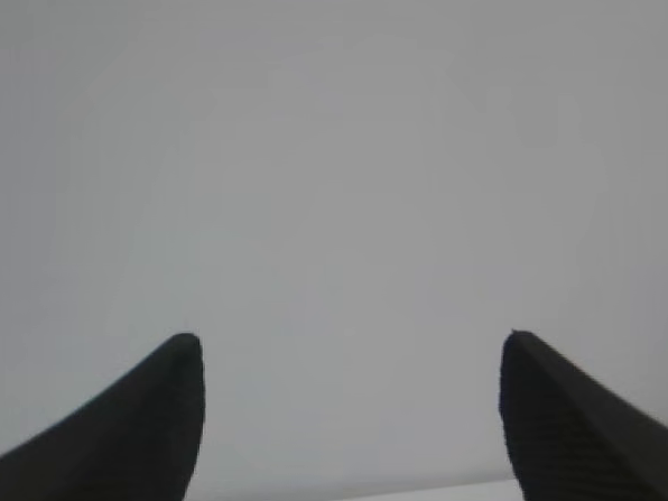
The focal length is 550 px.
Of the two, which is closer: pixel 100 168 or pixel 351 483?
pixel 100 168

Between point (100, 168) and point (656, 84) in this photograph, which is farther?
point (656, 84)

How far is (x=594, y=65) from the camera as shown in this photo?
516 mm

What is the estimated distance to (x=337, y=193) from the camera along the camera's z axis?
0.460 meters

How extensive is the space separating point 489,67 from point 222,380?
14.10 inches

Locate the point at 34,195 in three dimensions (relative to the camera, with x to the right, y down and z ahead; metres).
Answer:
(-0.199, -0.037, 0.371)

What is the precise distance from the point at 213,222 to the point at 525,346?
0.348 meters

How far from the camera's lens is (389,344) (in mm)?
541

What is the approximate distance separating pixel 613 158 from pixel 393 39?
0.915ft

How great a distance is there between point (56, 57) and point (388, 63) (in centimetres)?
24.3

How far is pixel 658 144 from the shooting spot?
0.574 metres

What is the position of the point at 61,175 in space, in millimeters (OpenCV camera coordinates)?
(-183, -51, 374)

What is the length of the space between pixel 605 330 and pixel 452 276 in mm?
240

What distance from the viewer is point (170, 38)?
38.6 cm

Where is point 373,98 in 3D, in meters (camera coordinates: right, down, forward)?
(0.033, -0.127, 0.453)

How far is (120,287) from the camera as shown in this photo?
1.367 ft

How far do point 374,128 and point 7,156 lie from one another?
268 mm

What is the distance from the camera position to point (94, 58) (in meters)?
0.372

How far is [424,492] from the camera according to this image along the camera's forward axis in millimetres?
608

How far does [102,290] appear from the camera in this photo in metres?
0.413
